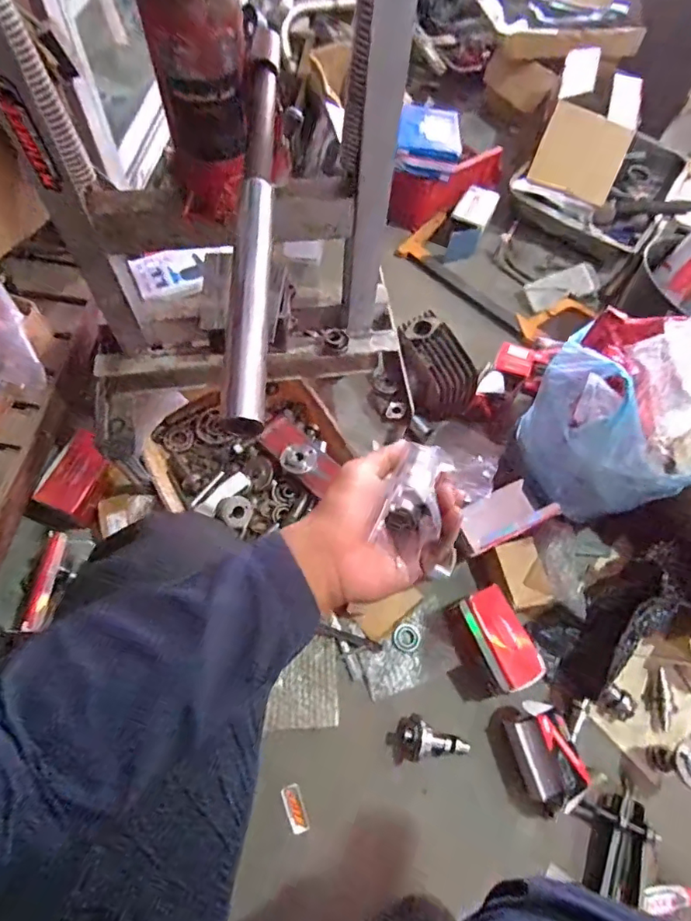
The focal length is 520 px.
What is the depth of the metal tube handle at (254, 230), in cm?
35.9
